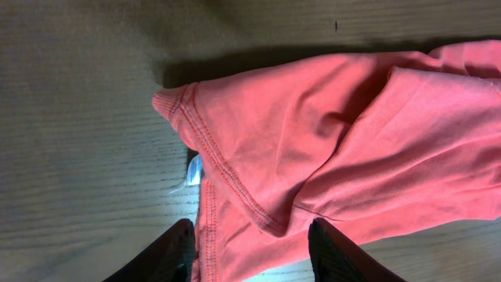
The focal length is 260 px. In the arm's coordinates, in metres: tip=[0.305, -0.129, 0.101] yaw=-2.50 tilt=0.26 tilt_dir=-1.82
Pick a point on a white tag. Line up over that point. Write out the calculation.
White tag: at (192, 171)
Spot straight below the gripper: (225, 153)
Error right in the image ≈ -0.024 m
Error up in the image ≈ -0.021 m
Image right, in the arm's axes = (cos(yaw), sin(yaw)) = (cos(-2.50), sin(-2.50)) = (-0.801, -0.598)
Image up, in the arm's axes = (-sin(yaw), cos(yaw)) = (0.598, -0.801)
Move = error right × image right + error up × image up = -0.024 × (-0.801, -0.598) + (-0.021) × (0.598, -0.801) = (0.007, 0.031) m
New position = tip + move = (0.305, -0.129) + (0.007, 0.031) = (0.312, -0.098) m
Length of the move = √(0.007² + 0.031²) = 0.032 m
Lined up already (within 0.02 m)? 0.032 ≥ 0.02, so no
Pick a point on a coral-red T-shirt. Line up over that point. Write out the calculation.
Coral-red T-shirt: at (329, 133)
Spot straight below the gripper: (225, 153)
Error right in the image ≈ 0.082 m
Error up in the image ≈ 0.010 m
Image right, in the arm's axes = (cos(yaw), sin(yaw)) = (cos(-2.50), sin(-2.50)) = (-0.801, -0.598)
Image up, in the arm's axes = (-sin(yaw), cos(yaw)) = (0.598, -0.801)
Move = error right × image right + error up × image up = 0.082 × (-0.801, -0.598) + 0.010 × (0.598, -0.801) = (-0.060, -0.057) m
New position = tip + move = (0.305, -0.129) + (-0.060, -0.057) = (0.245, -0.186) m
Length of the move = √((-0.060)² + (-0.057)²) = 0.083 m
Lined up already (within 0.02 m)? 0.083 ≥ 0.02, so no
